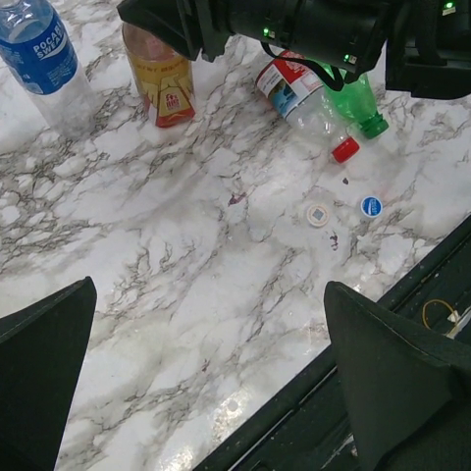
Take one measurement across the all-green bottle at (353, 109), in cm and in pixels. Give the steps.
True size ≈ 4.6 cm
Edge pixels: (341, 115), (375, 100)
Size in the image = sqrt((375 - 341)^2 + (115 - 100)^2) = 37 px
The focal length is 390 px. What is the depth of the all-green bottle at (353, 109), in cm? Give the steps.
Depth = focal length * true size / size in the image = 390 * 4.6 / 37 = 48.5 cm
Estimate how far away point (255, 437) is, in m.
0.43
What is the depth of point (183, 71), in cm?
40.3
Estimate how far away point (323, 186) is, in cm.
49.9
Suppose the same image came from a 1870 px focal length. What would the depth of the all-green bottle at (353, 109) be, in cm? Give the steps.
Depth = focal length * true size / size in the image = 1870 * 4.6 / 37 = 232.5 cm
